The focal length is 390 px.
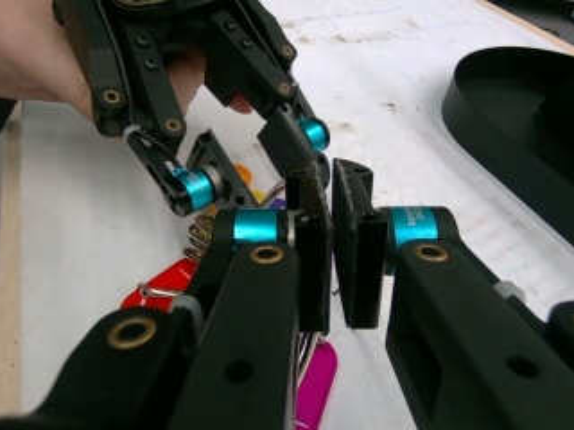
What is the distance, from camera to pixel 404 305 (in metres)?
0.076

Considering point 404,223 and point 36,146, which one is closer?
point 404,223

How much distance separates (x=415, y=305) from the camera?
69 mm

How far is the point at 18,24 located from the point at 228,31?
8.6cm

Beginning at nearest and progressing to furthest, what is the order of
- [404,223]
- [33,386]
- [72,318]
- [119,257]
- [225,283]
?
[225,283] → [404,223] → [33,386] → [72,318] → [119,257]

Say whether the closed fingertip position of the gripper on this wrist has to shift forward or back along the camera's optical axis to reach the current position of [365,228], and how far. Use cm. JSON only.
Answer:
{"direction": "back", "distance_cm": 2.8}

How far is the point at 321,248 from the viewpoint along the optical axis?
86mm

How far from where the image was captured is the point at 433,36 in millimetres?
405

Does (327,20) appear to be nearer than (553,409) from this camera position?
No

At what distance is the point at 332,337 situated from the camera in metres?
0.174

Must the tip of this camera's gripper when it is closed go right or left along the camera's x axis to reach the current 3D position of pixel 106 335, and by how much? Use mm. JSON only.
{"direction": "left", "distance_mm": 37}

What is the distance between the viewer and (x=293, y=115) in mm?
171

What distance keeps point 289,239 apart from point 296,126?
89 mm

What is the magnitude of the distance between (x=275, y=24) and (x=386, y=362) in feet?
0.526

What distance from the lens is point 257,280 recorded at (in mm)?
67

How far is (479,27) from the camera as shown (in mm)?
429

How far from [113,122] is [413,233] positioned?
111 mm

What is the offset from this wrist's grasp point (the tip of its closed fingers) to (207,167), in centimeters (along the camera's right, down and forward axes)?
(-4.1, -2.4, 3.4)

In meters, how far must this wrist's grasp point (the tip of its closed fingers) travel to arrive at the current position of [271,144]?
0.075

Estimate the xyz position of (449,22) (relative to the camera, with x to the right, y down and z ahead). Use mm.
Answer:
(183, -218, 434)

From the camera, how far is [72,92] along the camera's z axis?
0.538 feet

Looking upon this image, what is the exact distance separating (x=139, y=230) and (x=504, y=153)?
0.224m

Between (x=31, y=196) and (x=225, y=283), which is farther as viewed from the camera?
(x=31, y=196)

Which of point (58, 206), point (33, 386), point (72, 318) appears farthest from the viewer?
point (58, 206)

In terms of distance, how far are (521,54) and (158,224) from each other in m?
0.323

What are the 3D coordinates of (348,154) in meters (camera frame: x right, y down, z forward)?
(0.042, -0.040, 0.261)

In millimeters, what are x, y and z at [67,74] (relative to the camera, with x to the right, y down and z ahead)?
(-91, -59, 163)
